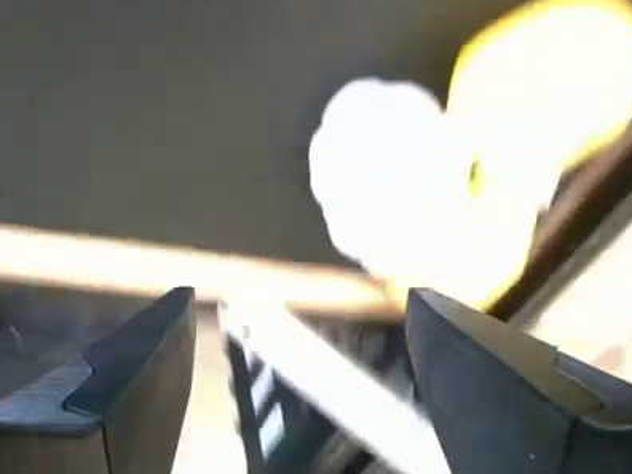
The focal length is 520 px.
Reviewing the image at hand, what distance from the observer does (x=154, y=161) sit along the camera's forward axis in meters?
0.207

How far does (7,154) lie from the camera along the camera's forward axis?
188 mm

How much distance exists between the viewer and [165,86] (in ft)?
0.613

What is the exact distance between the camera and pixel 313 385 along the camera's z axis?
0.261 metres

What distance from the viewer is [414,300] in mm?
105

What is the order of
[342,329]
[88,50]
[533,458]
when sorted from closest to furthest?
[533,458] → [88,50] → [342,329]

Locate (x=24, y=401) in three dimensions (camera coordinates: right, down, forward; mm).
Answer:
(-35, 20, 59)

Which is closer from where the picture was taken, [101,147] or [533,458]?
[533,458]

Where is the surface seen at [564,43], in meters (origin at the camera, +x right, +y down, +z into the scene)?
(0.085, -0.067, 0.187)

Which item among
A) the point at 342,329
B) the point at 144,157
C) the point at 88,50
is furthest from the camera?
the point at 342,329

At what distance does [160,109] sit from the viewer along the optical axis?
0.192 metres

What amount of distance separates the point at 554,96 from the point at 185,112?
134mm

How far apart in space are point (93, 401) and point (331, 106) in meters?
0.171

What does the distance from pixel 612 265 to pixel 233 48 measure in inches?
9.61

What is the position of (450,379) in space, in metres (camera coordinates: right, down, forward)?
(0.022, 0.024, 0.090)

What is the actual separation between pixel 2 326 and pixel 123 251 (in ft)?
0.267

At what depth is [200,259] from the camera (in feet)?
0.822

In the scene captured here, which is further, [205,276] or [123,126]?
[205,276]

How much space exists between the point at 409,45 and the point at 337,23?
31 millimetres

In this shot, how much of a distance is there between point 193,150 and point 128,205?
0.128ft

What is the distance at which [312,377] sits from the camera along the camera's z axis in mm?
262

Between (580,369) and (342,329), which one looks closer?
(580,369)

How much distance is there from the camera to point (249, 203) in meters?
0.234
